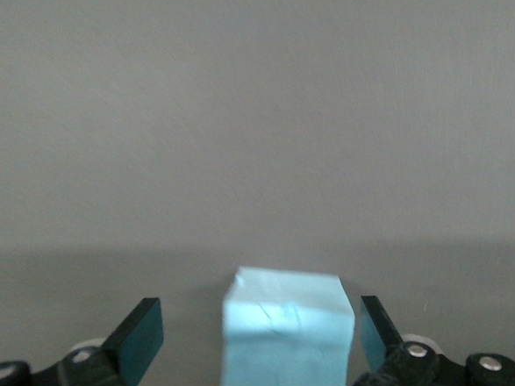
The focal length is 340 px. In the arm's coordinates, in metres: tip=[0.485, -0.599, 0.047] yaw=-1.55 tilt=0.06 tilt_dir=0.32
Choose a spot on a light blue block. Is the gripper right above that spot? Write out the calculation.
Light blue block: pixel (287, 320)
Where the gripper would land: (262, 316)
Offset right in the picture ≈ 0.012 m
Offset up in the picture ≈ -0.002 m
Picture right, in the arm's axes = (cos(yaw), sin(yaw)) = (cos(-1.55), sin(-1.55)) = (0.021, -1.000)
Picture up, in the arm's axes = (-sin(yaw), cos(yaw)) = (1.000, 0.021)
Move = offset right × picture right + offset up × picture up = 0.012 × (0.021, -1.000) + (-0.002) × (1.000, 0.021) = (-0.002, -0.012) m
Goal = tip + move = (0.485, -0.599) + (-0.002, -0.012) = (0.483, -0.611) m
Distance to move = √((-0.002)² + (-0.012)²) = 0.012 m
Lined up (within 0.02 m)? 0.012 < 0.02, so yes
